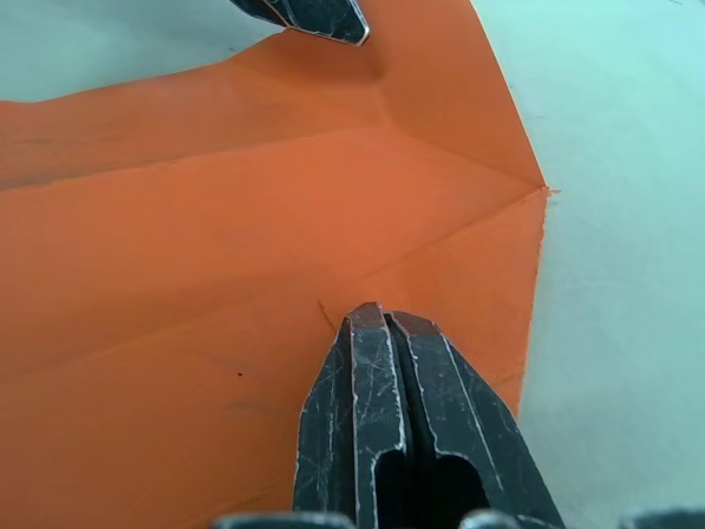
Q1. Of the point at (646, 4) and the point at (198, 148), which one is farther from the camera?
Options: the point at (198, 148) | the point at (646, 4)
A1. the point at (646, 4)

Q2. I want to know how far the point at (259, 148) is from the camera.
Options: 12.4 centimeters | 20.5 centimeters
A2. 12.4 centimeters

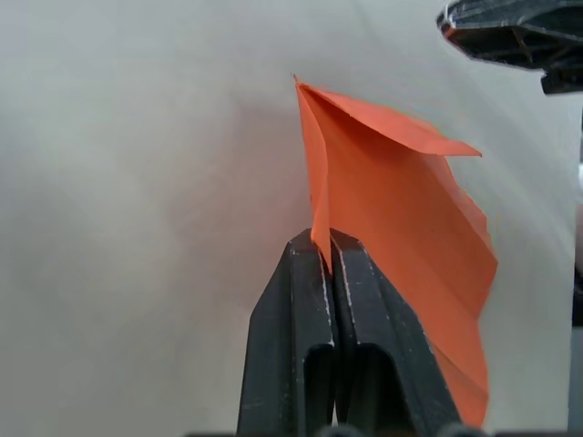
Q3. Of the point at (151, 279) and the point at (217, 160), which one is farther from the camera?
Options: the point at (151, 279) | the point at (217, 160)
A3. the point at (217, 160)

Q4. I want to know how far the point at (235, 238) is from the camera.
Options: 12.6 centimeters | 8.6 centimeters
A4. 12.6 centimeters

